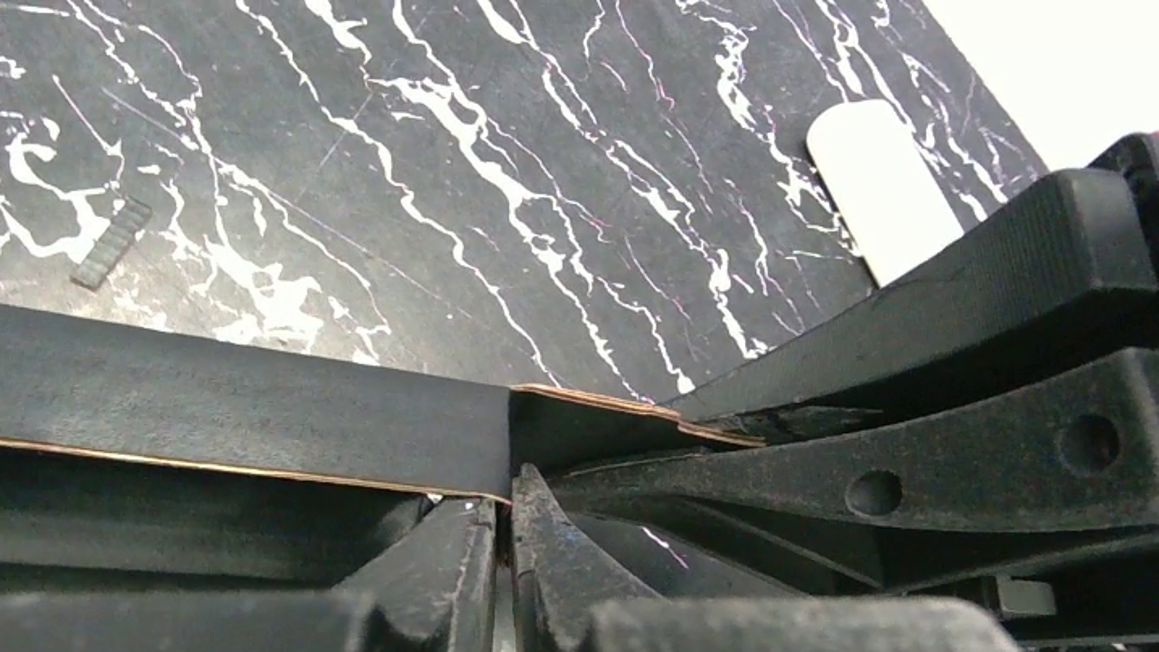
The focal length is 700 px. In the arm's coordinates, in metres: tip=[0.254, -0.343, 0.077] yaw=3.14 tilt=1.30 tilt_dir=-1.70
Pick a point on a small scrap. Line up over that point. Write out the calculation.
Small scrap: pixel (113, 243)
Where the gripper would land: (409, 532)
Gap right in the image ≈ -0.090 m
Gap up in the image ≈ 0.071 m
Image right, in the arm's axes = (cos(yaw), sin(yaw)) = (cos(3.14), sin(3.14)) = (-1.000, 0.002)
Image up, in the arm's axes = (-sin(yaw), cos(yaw)) = (-0.002, -1.000)
Move = gap right × image right + gap up × image up = -0.090 × (-1.000, 0.002) + 0.071 × (-0.002, -1.000) = (0.090, -0.071) m
Target = tip + move = (0.254, -0.343) + (0.090, -0.071) = (0.344, -0.414) m
Length of the move = √(0.090² + (-0.071)²) = 0.115 m
Lined up to begin with (within 0.02 m)? 0.115 ≥ 0.02, so no
